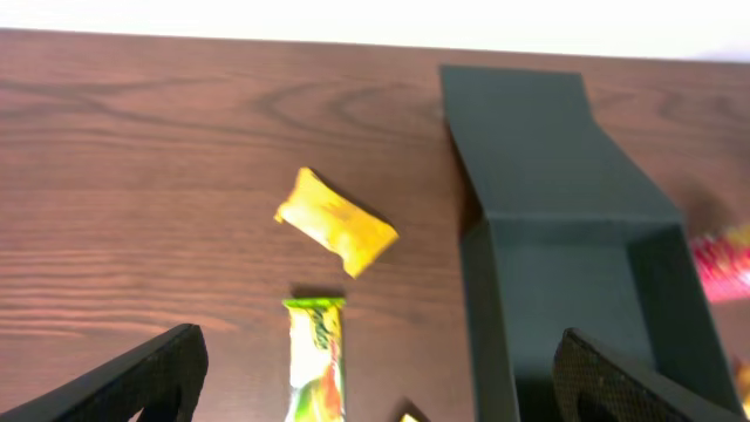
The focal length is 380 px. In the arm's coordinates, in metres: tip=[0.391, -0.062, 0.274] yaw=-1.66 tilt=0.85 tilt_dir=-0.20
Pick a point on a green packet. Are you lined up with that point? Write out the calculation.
Green packet: at (316, 373)
Going straight down, the gripper lands at: (338, 360)
Offset right in the picture ≈ -0.018 m
Offset up in the picture ≈ -0.011 m
Picture right, in the arm's axes = (cos(yaw), sin(yaw)) = (cos(-1.66), sin(-1.66)) = (-0.089, -0.996)
Picture up, in the arm's axes = (-sin(yaw), cos(yaw)) = (0.996, -0.089)
Move = offset right * picture right + offset up * picture up = -0.018 * (-0.089, -0.996) + (-0.011) * (0.996, -0.089) = (-0.009, 0.019) m
Goal = tip + move = (0.391, -0.062) + (-0.009, 0.019) = (0.382, -0.043) m
Distance to move = sqrt((-0.009)^2 + 0.019^2) = 0.021 m
Lined up (within 0.02 m)? 0.021 >= 0.02, so no
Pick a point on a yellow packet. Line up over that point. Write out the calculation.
Yellow packet: at (329, 218)
Going straight down, the gripper lands at: (338, 360)
Offset right in the picture ≈ -0.014 m
Offset up in the picture ≈ 0.128 m
Picture right, in the arm's axes = (cos(yaw), sin(yaw)) = (cos(-1.66), sin(-1.66)) = (-0.089, -0.996)
Picture up, in the arm's axes = (-sin(yaw), cos(yaw)) = (0.996, -0.089)
Move = offset right * picture right + offset up * picture up = -0.014 * (-0.089, -0.996) + 0.128 * (0.996, -0.089) = (0.129, 0.003) m
Goal = tip + move = (0.391, -0.062) + (0.129, 0.003) = (0.520, -0.059) m
Distance to move = sqrt(0.129^2 + 0.003^2) = 0.129 m
Lined up before the move (within 0.02 m)? 0.129 >= 0.02, so no
